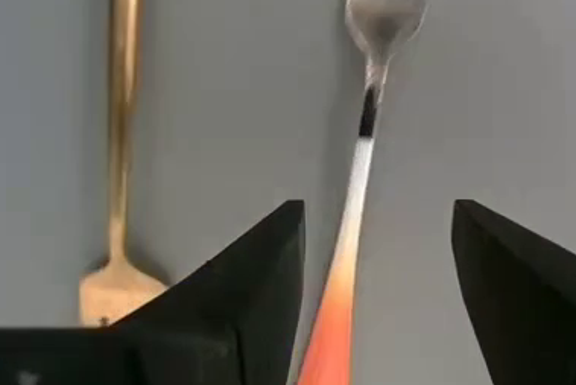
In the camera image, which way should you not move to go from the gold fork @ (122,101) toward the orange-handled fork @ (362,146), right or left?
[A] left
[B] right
A
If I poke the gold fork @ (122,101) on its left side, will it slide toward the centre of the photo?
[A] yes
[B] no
A
